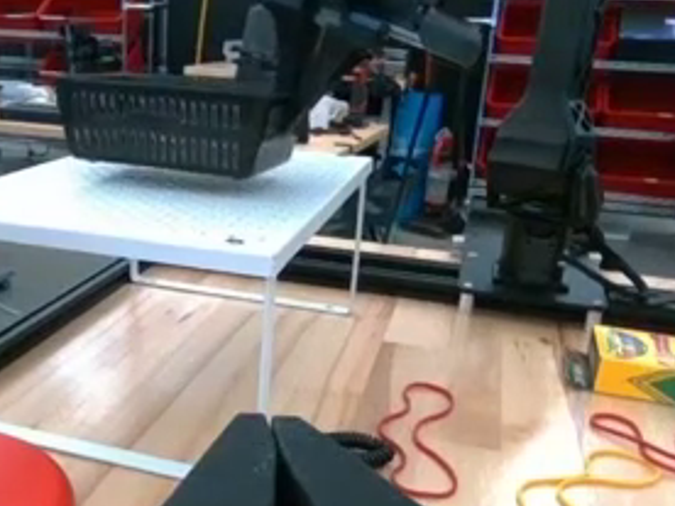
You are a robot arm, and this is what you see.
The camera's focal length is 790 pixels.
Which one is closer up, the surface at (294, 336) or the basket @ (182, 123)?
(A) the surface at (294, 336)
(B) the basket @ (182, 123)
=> (B) the basket @ (182, 123)
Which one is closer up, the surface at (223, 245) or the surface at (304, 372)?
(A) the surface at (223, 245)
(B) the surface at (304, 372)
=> (A) the surface at (223, 245)
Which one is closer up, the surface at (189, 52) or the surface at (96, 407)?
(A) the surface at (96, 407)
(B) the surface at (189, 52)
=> (A) the surface at (96, 407)
